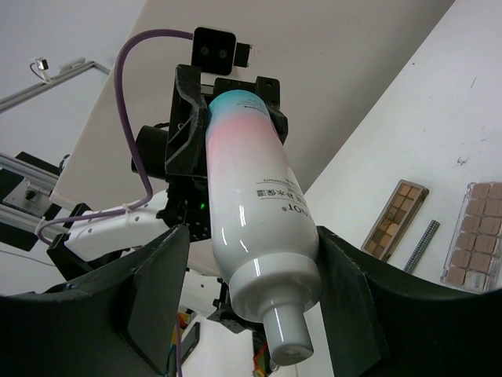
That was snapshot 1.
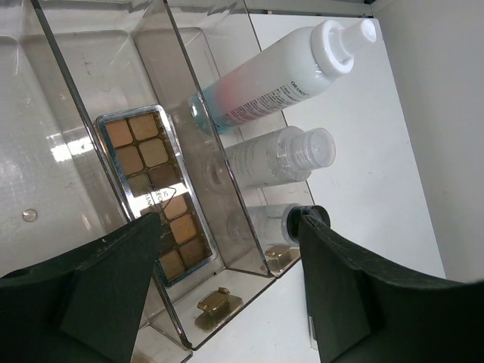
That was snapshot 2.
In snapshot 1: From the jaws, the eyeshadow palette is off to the right as seen in the photo.
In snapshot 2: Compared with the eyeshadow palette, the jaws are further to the right in the image.
